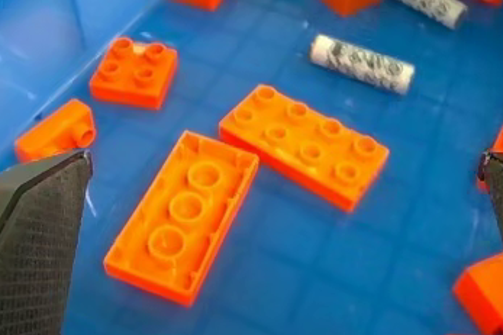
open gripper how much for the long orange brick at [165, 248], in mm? 32
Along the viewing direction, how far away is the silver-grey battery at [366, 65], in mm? 250
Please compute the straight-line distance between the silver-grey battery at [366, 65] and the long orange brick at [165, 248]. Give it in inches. 4.8
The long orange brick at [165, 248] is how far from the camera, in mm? 186
